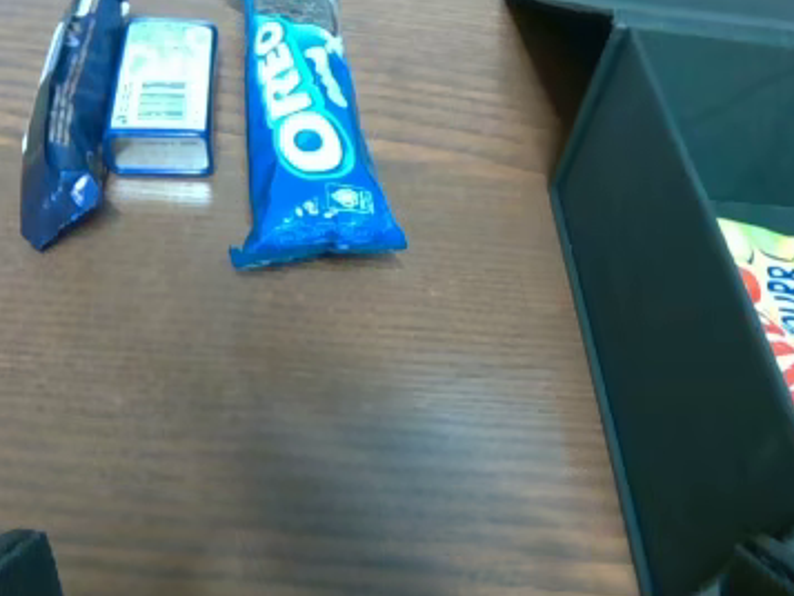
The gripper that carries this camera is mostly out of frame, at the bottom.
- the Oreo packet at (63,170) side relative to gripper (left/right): Left
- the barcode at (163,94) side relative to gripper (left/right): Left
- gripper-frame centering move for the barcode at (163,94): 8.6 centimetres to the left / 2.6 centimetres up
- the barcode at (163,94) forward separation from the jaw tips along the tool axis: 22.1 centimetres
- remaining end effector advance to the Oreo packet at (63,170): 17.0 centimetres
